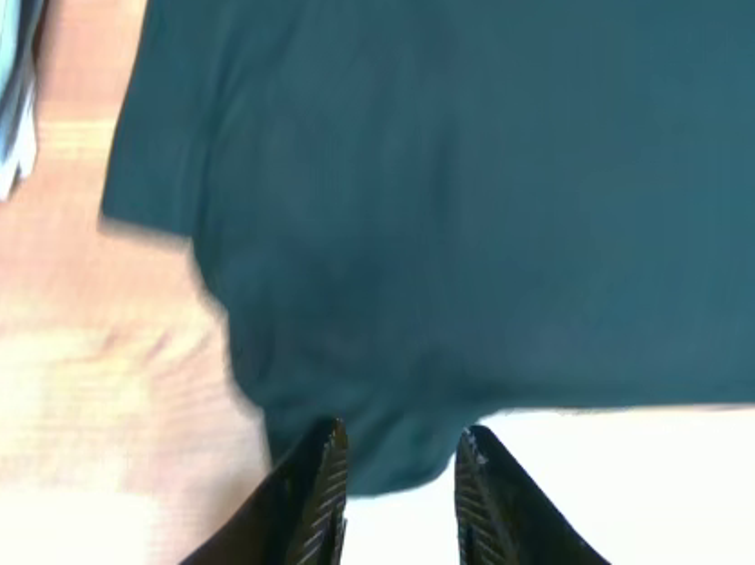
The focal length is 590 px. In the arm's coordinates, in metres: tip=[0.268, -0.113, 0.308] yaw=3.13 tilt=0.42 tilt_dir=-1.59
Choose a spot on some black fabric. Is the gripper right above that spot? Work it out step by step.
Black fabric: pixel (545, 149)
Spot straight below the gripper: (404, 274)
Gap right in the picture ≈ 0.098 m
Gap up in the picture ≈ 0.087 m
Picture right, in the arm's axes = (cos(yaw), sin(yaw)) = (cos(3.13), sin(3.13)) = (-1.000, 0.012)
Picture up, in the arm's axes = (-sin(yaw), cos(yaw)) = (-0.012, -1.000)
Move = gap right × picture right + gap up × picture up = 0.098 × (-1.000, 0.012) + 0.087 × (-0.012, -1.000) = (-0.099, -0.086) m
Goal = tip + move = (0.268, -0.113) + (-0.099, -0.086) = (0.169, -0.199) m
Distance to move = √((-0.099)² + (-0.086)²) = 0.131 m
Lined up (within 0.02 m)? 0.131 ≥ 0.02, so no
